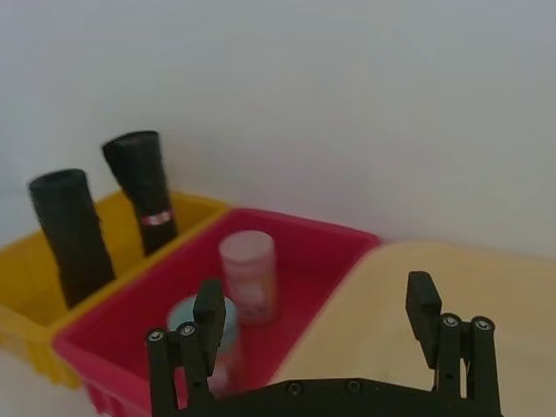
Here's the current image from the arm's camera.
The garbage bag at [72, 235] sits 15.3 in from the camera.
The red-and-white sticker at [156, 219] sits 19.2 in from the camera.
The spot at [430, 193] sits 15.2 in from the camera.
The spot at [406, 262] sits 15.6 in from the camera.
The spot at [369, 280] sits 15.1 in from the camera.
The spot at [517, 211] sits 13.9 in from the camera.
